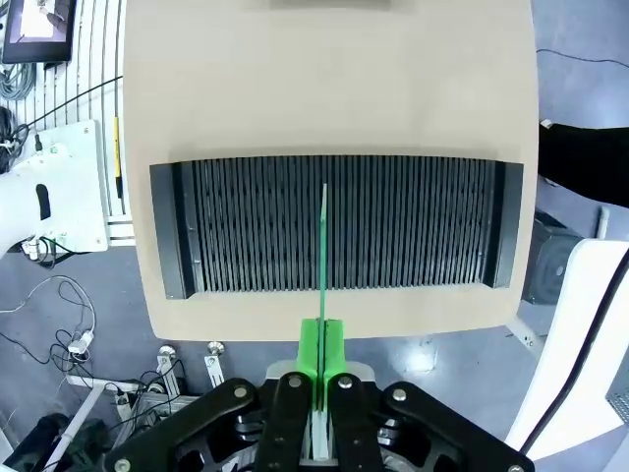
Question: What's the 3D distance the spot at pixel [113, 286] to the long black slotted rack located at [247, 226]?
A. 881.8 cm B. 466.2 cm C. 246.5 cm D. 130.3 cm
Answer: D.

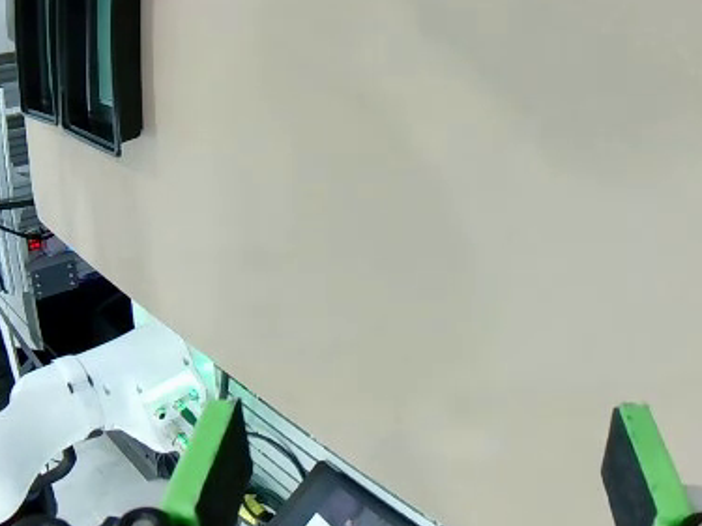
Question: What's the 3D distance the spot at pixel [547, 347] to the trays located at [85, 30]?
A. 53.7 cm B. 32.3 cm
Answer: A.

